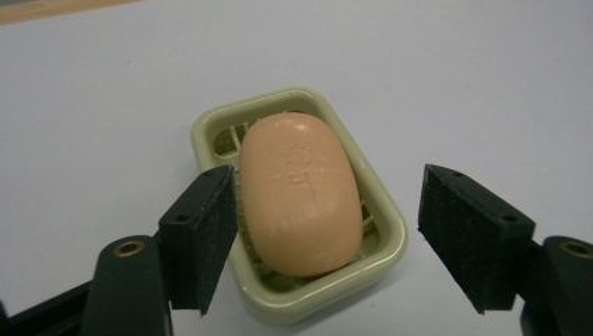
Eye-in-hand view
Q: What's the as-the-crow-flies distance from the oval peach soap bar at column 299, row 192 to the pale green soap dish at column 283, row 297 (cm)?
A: 4.5
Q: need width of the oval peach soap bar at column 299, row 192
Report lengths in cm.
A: 5.5
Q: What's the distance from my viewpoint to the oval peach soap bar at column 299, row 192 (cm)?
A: 13.8
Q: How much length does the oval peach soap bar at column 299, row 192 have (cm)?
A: 8.5
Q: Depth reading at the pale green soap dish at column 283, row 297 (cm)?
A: 12.7
